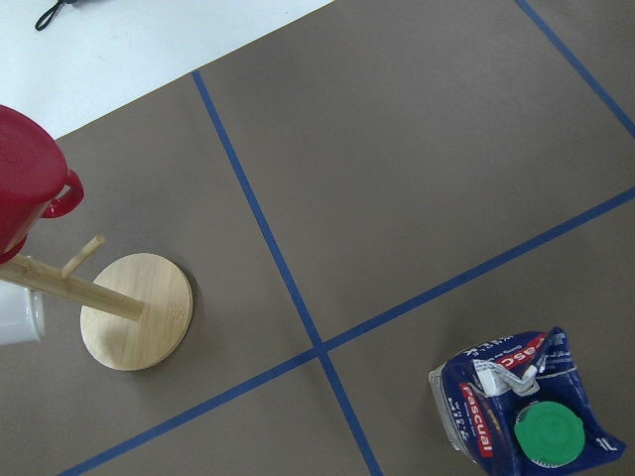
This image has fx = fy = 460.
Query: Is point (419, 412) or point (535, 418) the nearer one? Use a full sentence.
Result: In this photo, of point (419, 412) and point (535, 418), the one closer to the camera is point (535, 418).
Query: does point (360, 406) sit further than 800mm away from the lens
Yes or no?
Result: No
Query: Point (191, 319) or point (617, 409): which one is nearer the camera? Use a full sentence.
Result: Between point (191, 319) and point (617, 409), the one more in the foreground is point (617, 409).
